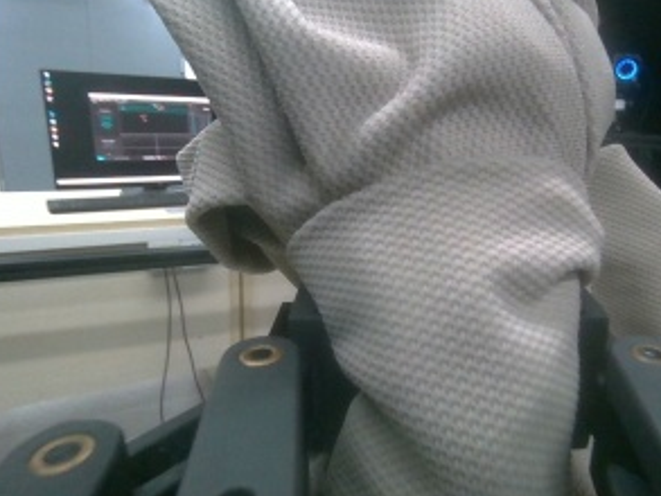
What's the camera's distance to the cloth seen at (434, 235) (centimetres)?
Estimated at 6.9 centimetres.

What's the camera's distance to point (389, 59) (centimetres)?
Estimated at 7.1 centimetres.

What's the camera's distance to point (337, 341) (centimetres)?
Estimated at 7.6 centimetres.

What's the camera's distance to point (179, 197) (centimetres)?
Estimated at 166.3 centimetres.

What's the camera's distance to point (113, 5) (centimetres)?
Estimated at 298.6 centimetres.

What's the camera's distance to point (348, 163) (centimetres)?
Estimated at 7.2 centimetres.

